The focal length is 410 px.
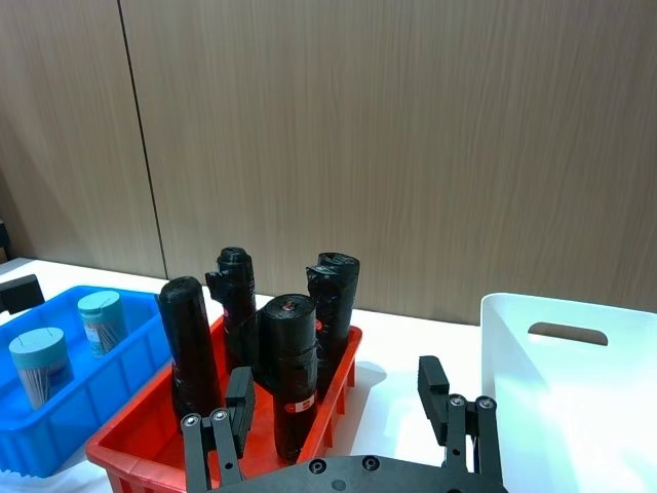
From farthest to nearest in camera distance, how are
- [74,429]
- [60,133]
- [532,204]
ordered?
[60,133] → [532,204] → [74,429]

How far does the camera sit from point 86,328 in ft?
1.676

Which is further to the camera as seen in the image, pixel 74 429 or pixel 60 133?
pixel 60 133

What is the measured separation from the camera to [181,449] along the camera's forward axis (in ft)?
1.323

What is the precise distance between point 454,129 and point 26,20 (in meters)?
0.698

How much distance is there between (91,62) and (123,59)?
65mm

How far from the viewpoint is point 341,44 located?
0.524 metres

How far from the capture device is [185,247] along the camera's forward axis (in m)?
0.724

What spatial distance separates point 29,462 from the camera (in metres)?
0.360

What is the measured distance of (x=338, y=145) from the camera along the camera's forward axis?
573 mm

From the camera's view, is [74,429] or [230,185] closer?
[74,429]

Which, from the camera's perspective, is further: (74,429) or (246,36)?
(246,36)

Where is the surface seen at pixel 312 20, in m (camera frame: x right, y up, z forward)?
(-0.018, 0.296, 0.523)

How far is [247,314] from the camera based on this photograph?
47.1cm

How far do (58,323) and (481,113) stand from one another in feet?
2.052

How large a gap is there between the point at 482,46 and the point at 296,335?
0.402m

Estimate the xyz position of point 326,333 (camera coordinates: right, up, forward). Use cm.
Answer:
(0.0, -9.3, 43.8)

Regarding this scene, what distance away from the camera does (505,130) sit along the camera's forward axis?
1.639 feet

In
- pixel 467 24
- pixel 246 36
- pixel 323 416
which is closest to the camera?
pixel 323 416

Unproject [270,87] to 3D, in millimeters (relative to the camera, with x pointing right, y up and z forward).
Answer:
(-80, 227, 574)

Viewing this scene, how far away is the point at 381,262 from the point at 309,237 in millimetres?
119

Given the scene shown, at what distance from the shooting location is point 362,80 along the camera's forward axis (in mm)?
531

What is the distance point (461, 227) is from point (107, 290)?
0.499 metres
